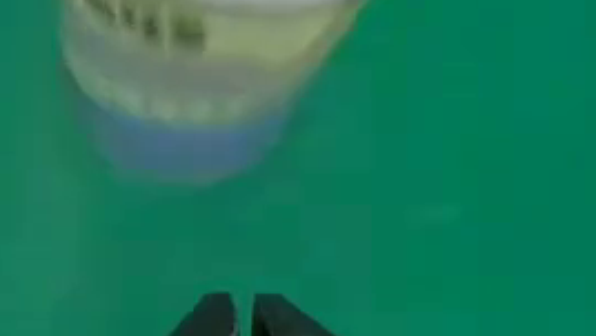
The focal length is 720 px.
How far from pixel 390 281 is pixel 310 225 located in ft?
0.090

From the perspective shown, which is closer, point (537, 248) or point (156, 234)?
point (156, 234)

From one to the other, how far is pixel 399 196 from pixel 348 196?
1.5 cm

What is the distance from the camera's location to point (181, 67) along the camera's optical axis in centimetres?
13.2

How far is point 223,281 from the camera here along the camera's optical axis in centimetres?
19.4

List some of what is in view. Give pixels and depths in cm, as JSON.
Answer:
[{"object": "mat", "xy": [594, 214], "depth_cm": 23.0}]

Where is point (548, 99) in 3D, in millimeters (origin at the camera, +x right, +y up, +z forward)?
(76, 21, 237)

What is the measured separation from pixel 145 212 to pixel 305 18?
91 mm

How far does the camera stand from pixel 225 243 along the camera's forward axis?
0.198m

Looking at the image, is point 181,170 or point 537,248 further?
point 537,248

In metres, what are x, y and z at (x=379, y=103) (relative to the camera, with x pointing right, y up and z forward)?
(0.023, 0.019, 0.222)

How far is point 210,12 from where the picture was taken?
115 millimetres

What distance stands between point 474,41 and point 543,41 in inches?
0.92

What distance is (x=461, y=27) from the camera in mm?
237

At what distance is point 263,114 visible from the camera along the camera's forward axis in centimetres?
16.7

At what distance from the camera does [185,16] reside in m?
0.116

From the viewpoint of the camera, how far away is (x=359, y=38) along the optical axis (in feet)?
0.743

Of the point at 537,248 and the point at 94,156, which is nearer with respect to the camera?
the point at 94,156
